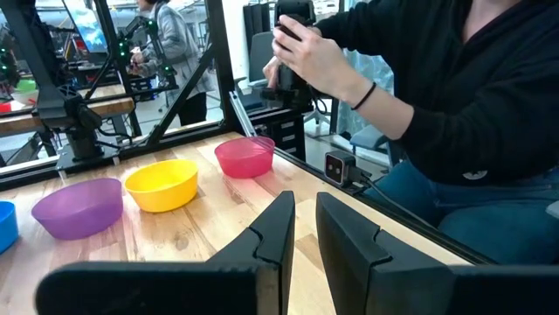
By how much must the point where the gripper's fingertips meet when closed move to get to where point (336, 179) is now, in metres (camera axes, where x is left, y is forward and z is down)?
(-0.078, 0.345, 0.011)

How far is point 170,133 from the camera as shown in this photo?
31.31 inches

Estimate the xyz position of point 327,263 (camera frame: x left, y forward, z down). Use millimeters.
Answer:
(-15, 91, 33)

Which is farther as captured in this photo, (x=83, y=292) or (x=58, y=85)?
(x=58, y=85)

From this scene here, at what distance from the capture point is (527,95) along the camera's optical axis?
361mm

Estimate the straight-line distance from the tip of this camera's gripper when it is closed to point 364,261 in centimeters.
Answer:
4.9

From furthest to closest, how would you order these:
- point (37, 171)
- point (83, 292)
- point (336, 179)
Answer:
point (37, 171), point (336, 179), point (83, 292)

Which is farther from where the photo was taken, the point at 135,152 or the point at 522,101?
the point at 135,152

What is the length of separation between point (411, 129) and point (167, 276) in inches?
15.71

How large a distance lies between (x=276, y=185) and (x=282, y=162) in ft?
0.328

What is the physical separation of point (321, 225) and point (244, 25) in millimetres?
2992

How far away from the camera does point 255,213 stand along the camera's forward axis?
41.9 cm

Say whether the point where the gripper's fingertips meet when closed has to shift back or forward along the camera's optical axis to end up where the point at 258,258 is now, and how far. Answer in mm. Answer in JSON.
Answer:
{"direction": "back", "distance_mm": 49}

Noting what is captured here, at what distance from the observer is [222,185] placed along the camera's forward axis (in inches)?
20.15

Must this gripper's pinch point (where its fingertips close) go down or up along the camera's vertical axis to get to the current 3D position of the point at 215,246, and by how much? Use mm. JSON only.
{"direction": "down", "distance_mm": 89}

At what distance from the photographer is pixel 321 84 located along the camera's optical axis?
40.1cm

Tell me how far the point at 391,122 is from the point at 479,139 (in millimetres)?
115

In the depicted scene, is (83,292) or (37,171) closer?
(83,292)

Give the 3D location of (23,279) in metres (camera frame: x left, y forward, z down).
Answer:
(0.310, 0.336, 0.141)

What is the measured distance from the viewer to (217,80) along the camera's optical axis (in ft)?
2.616

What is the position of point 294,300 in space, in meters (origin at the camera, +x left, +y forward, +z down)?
(-0.013, 0.273, 0.135)

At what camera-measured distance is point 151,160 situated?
0.678 m

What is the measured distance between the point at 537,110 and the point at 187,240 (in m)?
0.483

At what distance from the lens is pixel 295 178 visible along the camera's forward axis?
508 mm

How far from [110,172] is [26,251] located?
10.52 inches

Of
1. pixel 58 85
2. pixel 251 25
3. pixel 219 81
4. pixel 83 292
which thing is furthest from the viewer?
pixel 251 25

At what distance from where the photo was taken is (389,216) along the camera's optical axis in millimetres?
379
